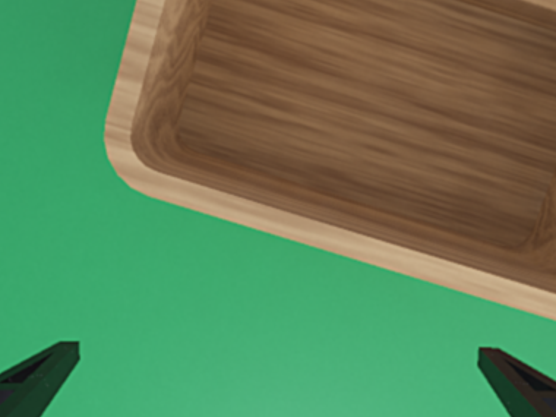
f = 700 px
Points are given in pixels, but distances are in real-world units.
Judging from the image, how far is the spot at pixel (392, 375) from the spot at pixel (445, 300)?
about 3.6 cm
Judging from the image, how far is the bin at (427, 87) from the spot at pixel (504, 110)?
about 2.9 cm
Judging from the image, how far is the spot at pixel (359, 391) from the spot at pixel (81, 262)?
about 11.8 cm
